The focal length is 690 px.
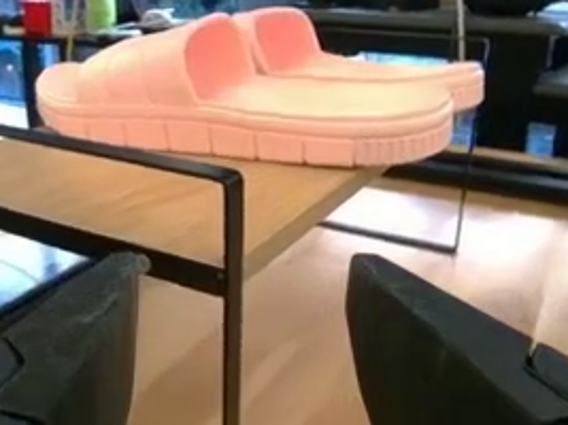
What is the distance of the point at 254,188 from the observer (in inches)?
12.68

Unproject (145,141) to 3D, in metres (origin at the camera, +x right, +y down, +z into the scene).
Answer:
(-0.071, -0.037, 0.347)

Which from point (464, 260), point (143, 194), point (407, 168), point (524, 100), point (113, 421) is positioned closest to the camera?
point (113, 421)

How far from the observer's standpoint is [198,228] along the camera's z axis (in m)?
0.28

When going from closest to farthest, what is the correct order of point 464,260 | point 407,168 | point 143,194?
point 143,194 < point 464,260 < point 407,168

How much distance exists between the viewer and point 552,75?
3.560 feet

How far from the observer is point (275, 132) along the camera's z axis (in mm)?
346

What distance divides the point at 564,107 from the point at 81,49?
6.444 feet

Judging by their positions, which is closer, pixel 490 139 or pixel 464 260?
pixel 464 260

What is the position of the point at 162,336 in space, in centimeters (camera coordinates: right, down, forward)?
(-8.5, 8.6, 47.7)

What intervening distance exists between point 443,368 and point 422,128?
284 millimetres

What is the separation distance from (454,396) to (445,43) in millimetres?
1099

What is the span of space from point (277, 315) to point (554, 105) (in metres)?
0.69

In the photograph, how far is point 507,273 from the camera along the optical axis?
1.974ft

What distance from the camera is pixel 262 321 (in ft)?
1.68

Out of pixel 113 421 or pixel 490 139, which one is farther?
pixel 490 139

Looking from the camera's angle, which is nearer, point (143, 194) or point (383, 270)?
point (383, 270)

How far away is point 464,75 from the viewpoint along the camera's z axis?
0.43 m

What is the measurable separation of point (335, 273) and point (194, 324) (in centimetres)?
14.3

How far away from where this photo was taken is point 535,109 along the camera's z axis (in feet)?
3.50

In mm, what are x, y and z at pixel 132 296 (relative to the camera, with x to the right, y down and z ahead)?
(-19, 11, 87)

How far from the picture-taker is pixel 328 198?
32.3cm

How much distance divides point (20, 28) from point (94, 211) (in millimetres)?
2533
